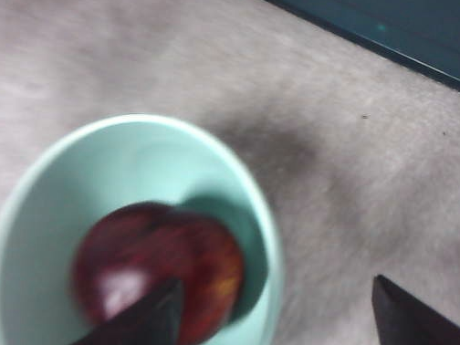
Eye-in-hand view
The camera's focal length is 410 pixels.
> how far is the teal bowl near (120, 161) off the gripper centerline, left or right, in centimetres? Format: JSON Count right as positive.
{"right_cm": -6.9}
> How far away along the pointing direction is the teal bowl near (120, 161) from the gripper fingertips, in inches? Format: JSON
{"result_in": 2.8}
